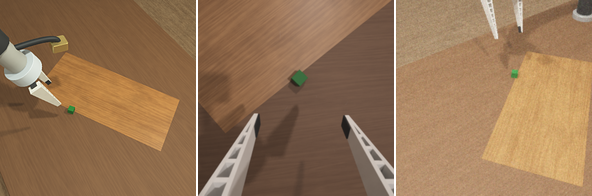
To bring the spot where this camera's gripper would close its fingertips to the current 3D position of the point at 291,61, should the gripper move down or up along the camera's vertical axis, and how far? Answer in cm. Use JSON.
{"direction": "up", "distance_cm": 8.2}

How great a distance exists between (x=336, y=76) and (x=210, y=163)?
0.251 metres

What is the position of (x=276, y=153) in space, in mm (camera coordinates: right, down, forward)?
(-33, 93, 267)

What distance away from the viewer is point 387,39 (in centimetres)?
27.7

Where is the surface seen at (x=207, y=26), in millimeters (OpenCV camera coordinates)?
(-138, -112, 250)

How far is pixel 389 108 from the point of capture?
0.281 m

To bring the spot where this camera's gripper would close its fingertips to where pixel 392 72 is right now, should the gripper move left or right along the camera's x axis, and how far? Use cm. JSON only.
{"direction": "right", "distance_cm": 16.2}

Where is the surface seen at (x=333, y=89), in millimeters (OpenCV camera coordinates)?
(63, -15, 272)

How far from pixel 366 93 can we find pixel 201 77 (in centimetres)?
27.4

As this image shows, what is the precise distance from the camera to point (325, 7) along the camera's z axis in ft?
0.869

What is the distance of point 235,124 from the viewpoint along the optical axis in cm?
25.9

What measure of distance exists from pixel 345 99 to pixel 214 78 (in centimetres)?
21.6

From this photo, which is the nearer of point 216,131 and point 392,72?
point 216,131

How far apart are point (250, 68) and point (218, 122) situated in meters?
0.101

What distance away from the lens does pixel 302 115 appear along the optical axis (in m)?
0.269

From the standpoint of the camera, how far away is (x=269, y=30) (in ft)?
0.848

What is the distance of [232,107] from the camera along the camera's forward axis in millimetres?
258

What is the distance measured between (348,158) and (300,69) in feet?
0.572

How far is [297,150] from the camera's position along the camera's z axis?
27.0 centimetres

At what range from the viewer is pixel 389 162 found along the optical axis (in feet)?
0.935

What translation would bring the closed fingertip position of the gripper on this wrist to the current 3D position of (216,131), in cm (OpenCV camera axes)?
(-13.4, 3.3, 10.3)

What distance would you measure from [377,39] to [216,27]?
10.41 inches
